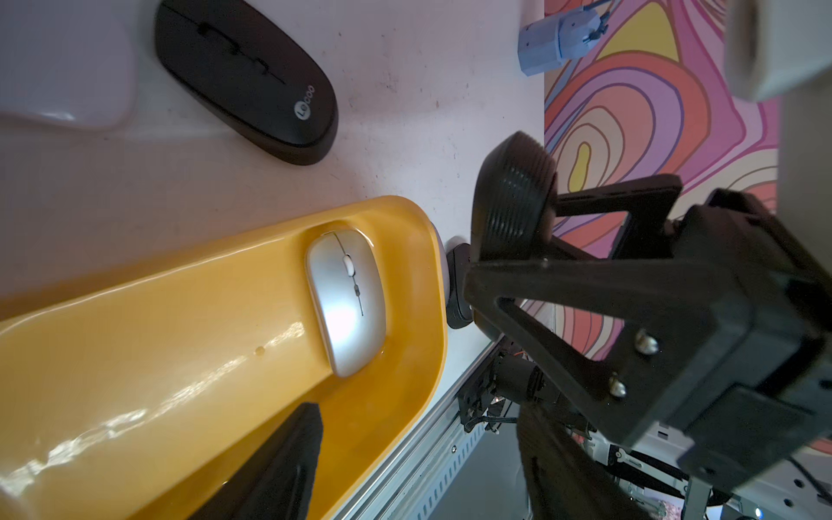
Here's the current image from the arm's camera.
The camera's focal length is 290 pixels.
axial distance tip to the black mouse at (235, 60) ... 11.1 cm.
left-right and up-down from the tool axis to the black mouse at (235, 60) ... Left: 9.2 cm, up: 10.4 cm.
